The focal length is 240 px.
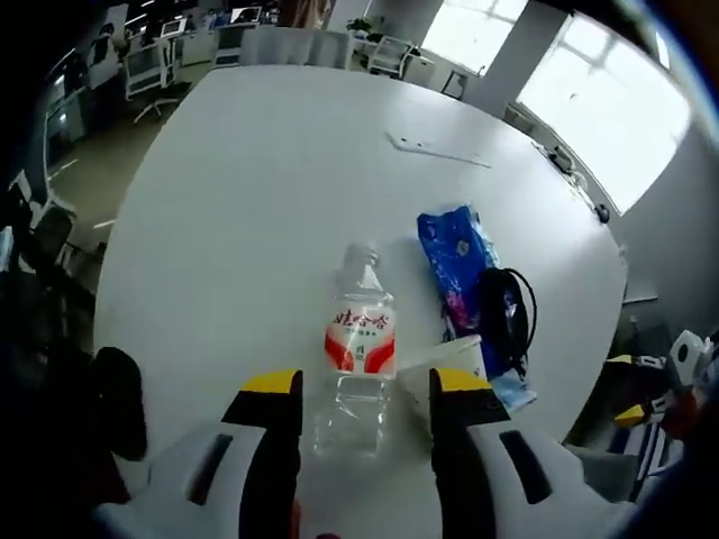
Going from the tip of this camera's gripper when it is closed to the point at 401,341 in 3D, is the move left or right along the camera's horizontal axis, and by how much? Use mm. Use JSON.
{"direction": "right", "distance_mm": 34}

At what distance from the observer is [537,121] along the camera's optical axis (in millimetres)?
1689

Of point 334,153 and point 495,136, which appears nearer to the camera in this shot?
point 334,153

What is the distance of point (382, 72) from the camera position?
7.667ft

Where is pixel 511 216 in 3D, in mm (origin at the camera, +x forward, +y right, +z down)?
(399, 287, -102)

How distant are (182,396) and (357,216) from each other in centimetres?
25.8

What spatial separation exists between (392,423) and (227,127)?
470mm

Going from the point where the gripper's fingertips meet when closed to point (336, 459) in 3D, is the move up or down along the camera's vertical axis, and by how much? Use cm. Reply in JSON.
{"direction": "down", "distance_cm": 10.0}

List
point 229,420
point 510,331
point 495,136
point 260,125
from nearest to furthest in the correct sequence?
point 229,420 → point 510,331 → point 260,125 → point 495,136

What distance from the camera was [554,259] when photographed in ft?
1.27

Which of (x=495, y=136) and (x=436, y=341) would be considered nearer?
(x=436, y=341)

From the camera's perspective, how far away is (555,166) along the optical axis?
1024mm

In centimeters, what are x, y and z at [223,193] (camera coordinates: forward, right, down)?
(23.2, -16.9, -8.7)

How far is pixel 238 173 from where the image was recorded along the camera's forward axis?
0.834 ft

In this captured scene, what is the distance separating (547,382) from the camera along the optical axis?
0.23 metres

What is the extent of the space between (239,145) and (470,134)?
0.64m

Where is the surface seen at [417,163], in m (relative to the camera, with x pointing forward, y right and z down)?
(0.380, 0.088, -0.181)

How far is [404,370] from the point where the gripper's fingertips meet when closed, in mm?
51

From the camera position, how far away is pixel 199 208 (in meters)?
0.21

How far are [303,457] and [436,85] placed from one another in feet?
13.47

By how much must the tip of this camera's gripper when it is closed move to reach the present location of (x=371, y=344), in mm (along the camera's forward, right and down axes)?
(18, 5, -3)

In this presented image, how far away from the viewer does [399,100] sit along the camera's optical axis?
568mm

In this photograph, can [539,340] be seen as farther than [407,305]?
Yes

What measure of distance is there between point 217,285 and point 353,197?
0.19 m

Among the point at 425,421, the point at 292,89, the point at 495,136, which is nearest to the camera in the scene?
the point at 425,421

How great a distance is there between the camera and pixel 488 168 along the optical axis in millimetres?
485

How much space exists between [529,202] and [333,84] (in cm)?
61.6
